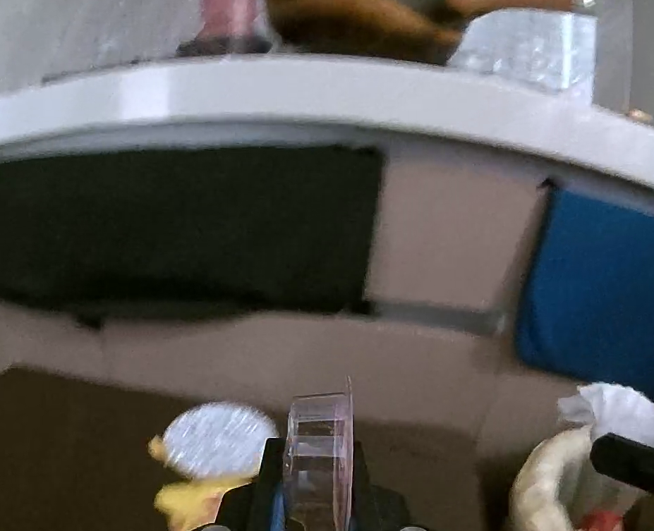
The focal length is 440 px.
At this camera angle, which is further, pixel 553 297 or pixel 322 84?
pixel 553 297

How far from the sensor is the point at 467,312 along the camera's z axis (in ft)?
1.332

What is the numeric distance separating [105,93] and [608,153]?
0.450 metres

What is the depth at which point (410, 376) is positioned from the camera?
16.77 inches

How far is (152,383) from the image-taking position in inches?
18.10

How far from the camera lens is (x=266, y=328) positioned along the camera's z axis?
1.397ft

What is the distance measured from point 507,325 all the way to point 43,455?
47.5 centimetres

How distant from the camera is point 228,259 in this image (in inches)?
15.22

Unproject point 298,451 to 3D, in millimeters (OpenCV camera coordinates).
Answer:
(-7, 45, 97)

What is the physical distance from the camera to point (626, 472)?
0.134m

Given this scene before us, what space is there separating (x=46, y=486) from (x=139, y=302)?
20.5 centimetres

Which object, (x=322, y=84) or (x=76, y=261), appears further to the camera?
(x=76, y=261)

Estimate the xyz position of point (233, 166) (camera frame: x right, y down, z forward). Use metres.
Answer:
(-0.080, -0.089, 0.370)

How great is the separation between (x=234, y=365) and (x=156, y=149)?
0.235m

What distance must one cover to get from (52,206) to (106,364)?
199 millimetres

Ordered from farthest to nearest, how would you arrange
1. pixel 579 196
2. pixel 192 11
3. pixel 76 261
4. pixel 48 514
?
1. pixel 192 11
2. pixel 76 261
3. pixel 579 196
4. pixel 48 514

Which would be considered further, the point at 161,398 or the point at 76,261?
the point at 161,398

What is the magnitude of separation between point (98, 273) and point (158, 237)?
8.0 cm

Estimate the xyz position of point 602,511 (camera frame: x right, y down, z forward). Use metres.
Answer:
(0.313, 0.256, 0.352)

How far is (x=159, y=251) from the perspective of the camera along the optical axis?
386 mm

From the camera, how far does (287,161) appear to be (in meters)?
0.368

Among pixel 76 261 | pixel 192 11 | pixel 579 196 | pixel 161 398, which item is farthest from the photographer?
pixel 192 11

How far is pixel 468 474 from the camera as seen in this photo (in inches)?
14.40
